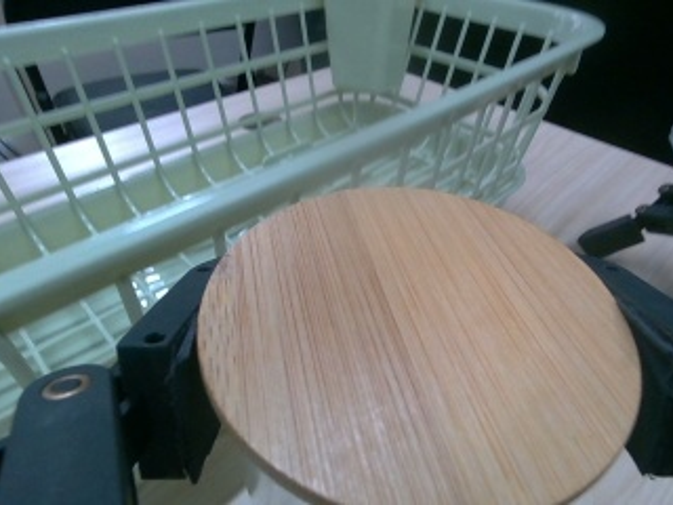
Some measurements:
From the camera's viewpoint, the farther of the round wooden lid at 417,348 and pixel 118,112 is pixel 118,112.
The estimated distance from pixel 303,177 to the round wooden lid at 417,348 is 8.3 centimeters.
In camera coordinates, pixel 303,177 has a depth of 14.1 centimeters.
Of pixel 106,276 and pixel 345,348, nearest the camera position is pixel 345,348.
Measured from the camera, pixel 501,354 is 6.9 centimeters away.
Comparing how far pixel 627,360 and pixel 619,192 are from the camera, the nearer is pixel 627,360.
